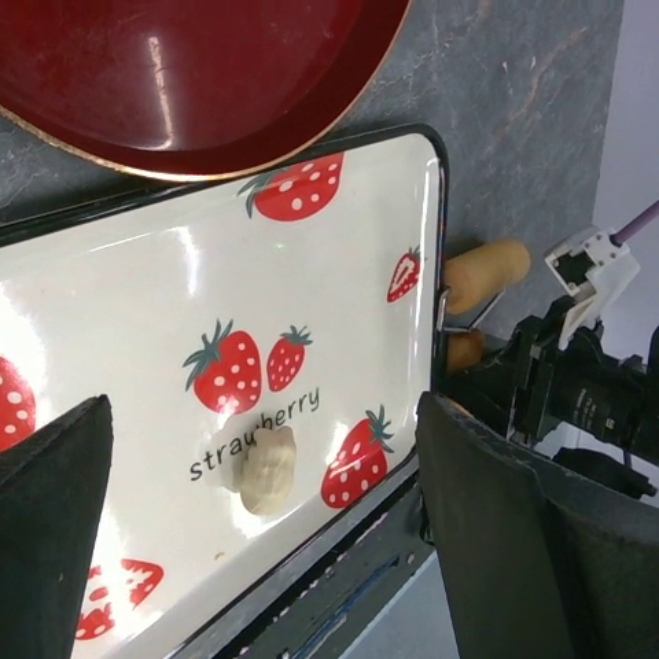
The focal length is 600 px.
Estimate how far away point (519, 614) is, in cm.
8.5
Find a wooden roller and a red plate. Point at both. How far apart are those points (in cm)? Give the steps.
Wooden roller: at (492, 267), depth: about 48.2 cm
Red plate: at (184, 89), depth: about 26.4 cm
Offset across the image: about 22.4 cm
Depth offset = 48.2 - 26.4 = 21.8 cm
Total distance = sqrt(offset across the image^2 + depth offset^2) = sqrt(22.4^2 + 21.8^2) = 31.3 cm
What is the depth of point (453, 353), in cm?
49.5
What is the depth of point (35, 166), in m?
0.231
